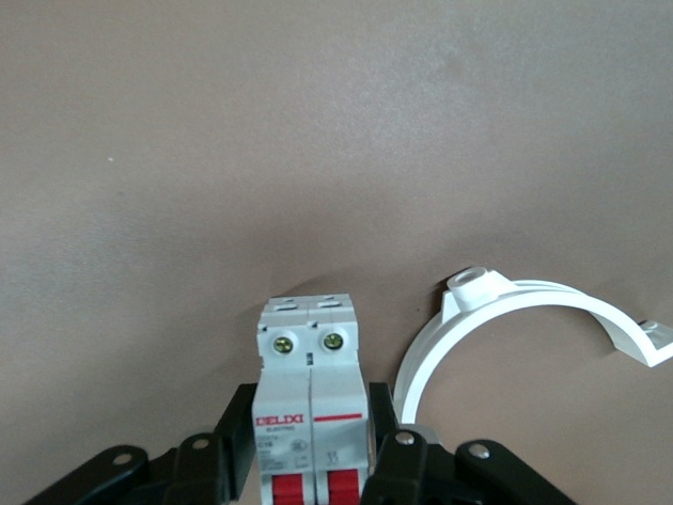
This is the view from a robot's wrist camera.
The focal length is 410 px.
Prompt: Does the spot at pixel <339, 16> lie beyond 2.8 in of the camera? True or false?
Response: True

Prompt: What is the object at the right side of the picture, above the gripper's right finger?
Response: A white curved bracket-like part

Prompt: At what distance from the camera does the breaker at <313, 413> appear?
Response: About 5.1 in.

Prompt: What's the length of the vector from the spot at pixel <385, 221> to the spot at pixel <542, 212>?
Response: Somewhere around 2.8 in.

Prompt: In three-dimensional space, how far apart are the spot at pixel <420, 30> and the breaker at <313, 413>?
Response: My estimate is 5.9 in.

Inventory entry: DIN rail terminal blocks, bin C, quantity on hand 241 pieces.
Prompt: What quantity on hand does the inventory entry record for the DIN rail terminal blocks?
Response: 241 pieces

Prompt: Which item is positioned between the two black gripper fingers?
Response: The circuit breaker

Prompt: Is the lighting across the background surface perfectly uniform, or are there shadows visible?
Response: Soft shadows are visible

